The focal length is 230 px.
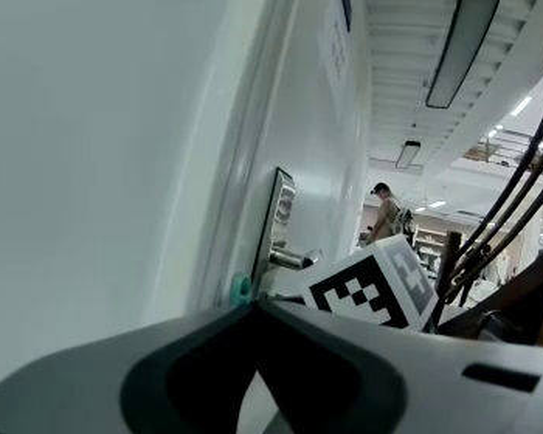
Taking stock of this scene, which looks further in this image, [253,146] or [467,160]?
[467,160]

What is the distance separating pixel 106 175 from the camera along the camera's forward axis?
0.388ft

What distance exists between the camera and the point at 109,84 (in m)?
0.102

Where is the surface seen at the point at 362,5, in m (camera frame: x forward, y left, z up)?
(0.922, -0.516, 1.111)

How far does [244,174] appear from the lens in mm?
246

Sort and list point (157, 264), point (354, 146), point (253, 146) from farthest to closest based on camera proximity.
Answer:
point (354, 146) > point (253, 146) > point (157, 264)

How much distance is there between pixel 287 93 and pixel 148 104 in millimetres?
238

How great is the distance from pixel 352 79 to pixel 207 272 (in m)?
0.968

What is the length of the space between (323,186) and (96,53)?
62.7 centimetres

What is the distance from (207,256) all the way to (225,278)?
0.312 ft

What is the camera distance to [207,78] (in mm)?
167

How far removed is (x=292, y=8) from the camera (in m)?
0.265

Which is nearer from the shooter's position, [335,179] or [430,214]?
[335,179]

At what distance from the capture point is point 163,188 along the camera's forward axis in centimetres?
16.3

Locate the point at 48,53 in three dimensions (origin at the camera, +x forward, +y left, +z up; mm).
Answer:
(67, 106, 75)

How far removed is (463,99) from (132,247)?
301.3cm

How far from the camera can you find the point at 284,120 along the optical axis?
12.76 inches

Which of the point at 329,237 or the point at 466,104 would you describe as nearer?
the point at 329,237

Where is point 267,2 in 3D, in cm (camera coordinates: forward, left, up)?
(16.8, 0.0, 20.3)

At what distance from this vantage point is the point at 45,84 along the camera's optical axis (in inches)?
2.82

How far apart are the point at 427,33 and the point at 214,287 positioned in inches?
84.34

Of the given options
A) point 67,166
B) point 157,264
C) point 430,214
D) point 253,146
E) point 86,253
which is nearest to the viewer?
point 67,166

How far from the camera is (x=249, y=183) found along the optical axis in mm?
272
